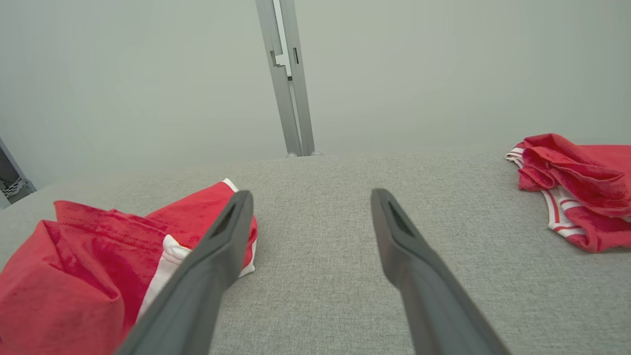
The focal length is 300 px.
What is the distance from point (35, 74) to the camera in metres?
0.77

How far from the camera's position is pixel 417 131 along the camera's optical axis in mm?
731

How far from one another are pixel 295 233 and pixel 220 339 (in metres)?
0.12

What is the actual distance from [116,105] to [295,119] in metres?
0.51

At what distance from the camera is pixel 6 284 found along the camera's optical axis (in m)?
0.19

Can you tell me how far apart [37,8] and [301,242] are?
3.074 feet

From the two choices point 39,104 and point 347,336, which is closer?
point 347,336

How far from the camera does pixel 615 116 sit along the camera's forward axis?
0.66 m

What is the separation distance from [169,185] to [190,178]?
0.03 m

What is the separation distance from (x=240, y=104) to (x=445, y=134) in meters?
0.51

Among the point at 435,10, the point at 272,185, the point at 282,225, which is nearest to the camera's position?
the point at 282,225

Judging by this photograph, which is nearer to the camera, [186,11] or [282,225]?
[282,225]

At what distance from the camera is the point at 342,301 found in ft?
0.75

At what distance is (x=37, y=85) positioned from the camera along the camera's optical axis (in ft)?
2.58

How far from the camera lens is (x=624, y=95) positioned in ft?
2.08

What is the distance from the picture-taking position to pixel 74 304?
18.0 centimetres

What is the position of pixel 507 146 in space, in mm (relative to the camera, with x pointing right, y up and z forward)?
(268, 44, 425)

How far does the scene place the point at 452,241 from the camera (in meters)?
0.27

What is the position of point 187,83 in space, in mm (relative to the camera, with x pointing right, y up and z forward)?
(-328, 242, 740)

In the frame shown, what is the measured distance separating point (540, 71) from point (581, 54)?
0.08 metres

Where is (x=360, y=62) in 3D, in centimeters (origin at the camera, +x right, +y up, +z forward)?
(10.1, 25.9, 66.9)

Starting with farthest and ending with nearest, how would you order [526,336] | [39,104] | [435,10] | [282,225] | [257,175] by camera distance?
[39,104]
[435,10]
[257,175]
[282,225]
[526,336]

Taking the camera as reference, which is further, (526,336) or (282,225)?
(282,225)
